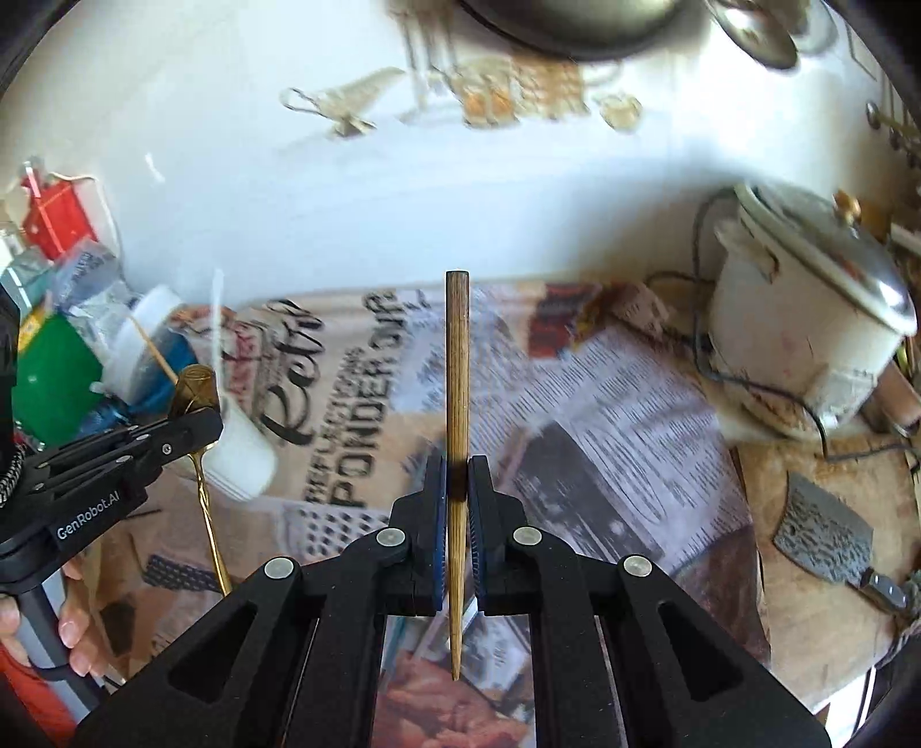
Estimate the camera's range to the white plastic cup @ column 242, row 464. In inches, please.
11.9 inches
